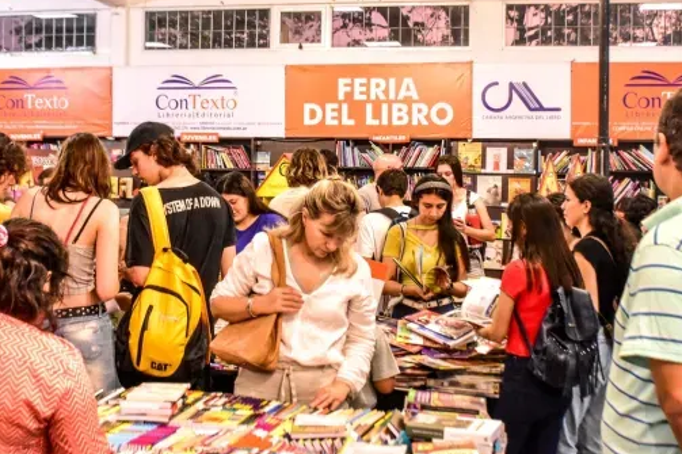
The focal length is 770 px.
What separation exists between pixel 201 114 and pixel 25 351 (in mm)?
7790

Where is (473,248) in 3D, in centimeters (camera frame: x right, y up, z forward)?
(104, -17, 611)

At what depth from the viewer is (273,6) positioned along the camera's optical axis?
385 inches

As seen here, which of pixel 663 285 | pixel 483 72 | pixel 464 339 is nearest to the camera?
pixel 663 285

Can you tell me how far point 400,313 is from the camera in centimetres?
453

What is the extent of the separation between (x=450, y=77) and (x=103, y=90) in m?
4.23

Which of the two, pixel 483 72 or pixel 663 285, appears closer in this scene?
pixel 663 285

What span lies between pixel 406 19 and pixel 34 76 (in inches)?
186

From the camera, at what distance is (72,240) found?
115 inches

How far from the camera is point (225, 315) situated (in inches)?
110

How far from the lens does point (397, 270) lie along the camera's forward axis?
4.35 meters

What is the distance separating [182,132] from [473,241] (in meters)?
4.25

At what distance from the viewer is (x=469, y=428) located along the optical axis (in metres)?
2.27

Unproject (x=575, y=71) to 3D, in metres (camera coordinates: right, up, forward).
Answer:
(2.61, 1.74, 8.60)

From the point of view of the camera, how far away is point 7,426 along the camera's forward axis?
1669 millimetres

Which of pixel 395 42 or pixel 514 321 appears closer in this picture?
pixel 514 321

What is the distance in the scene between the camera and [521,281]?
3.22 m

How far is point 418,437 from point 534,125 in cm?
694

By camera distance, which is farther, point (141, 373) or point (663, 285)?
point (141, 373)

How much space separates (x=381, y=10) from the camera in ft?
31.6

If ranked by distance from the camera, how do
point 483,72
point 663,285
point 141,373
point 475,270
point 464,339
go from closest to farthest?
point 663,285
point 141,373
point 464,339
point 475,270
point 483,72

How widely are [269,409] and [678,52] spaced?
26.7 ft

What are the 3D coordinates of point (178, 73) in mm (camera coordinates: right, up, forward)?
(-1968, 1854, 9269)
